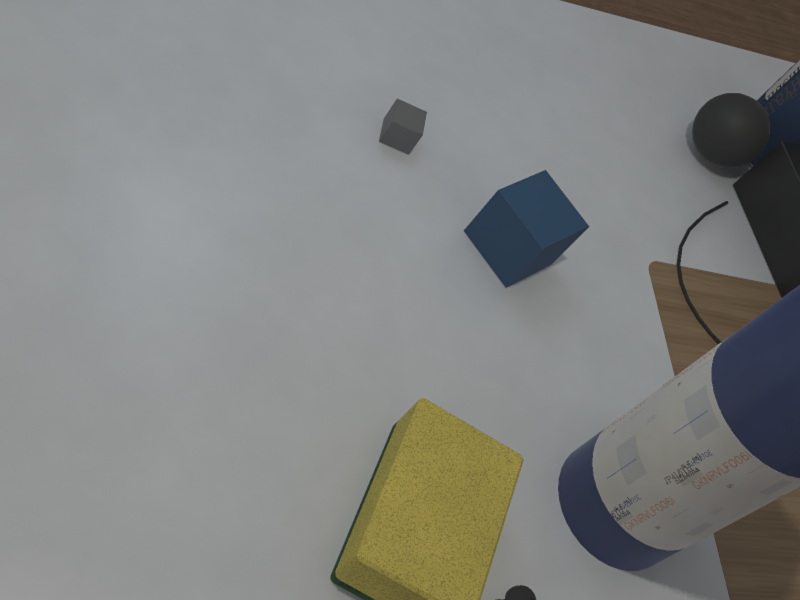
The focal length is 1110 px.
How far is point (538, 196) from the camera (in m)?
0.766
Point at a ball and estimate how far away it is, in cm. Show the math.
Position in the image: (731, 130)
Endpoints: (692, 130), (769, 130)
Apparent size = 769 - 692 = 77 px
True size: about 6.2 cm
Depth = focal length * true size / apparent size = 1110 * 6.2 / 77 = 89.4 cm
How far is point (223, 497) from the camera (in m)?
0.608
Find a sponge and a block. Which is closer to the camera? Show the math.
Sponge: at (429, 511), depth: about 61.2 cm
Block: at (403, 126), depth: about 78.5 cm
Comparison: 61.2 < 78.5
Closer to the camera: sponge
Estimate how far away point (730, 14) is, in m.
2.979
